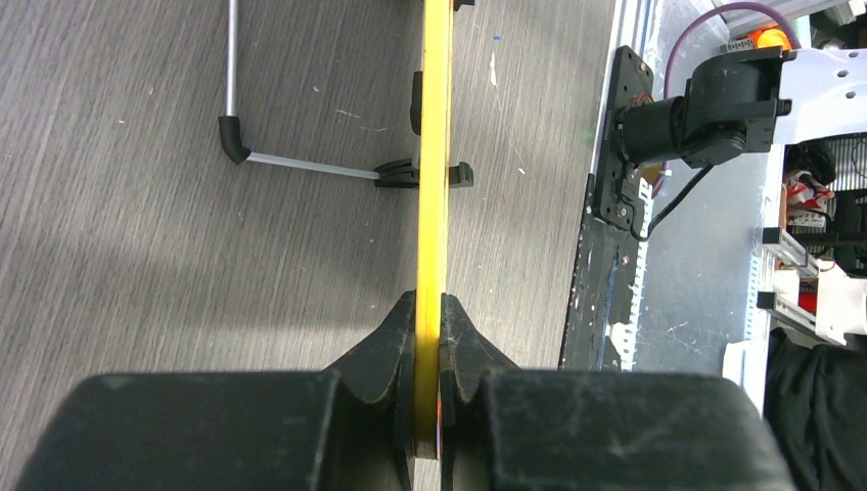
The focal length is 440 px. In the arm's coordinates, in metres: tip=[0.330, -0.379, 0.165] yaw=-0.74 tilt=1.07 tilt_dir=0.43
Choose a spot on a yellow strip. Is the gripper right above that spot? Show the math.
Yellow strip: pixel (435, 281)
Spot straight below the gripper: (289, 289)
Offset right in the image ≈ -0.025 m (measured parallel to the ground, though from here the point appears right of the landing spot)
Offset up in the image ≈ 0.007 m
Image right, in the arm's axes = (cos(yaw), sin(yaw)) = (cos(-0.74), sin(-0.74)) = (0.738, -0.674)
Image up, in the arm's axes = (-sin(yaw), cos(yaw)) = (0.674, 0.738)
Move = offset right × image right + offset up × image up = -0.025 × (0.738, -0.674) + 0.007 × (0.674, 0.738) = (-0.014, 0.022) m
New position = tip + move = (0.330, -0.379) + (-0.014, 0.022) = (0.316, -0.357) m
Length of the move = √((-0.014)² + 0.022²) = 0.026 m
Lined up (within 0.02 m)? 0.026 ≥ 0.02, so no
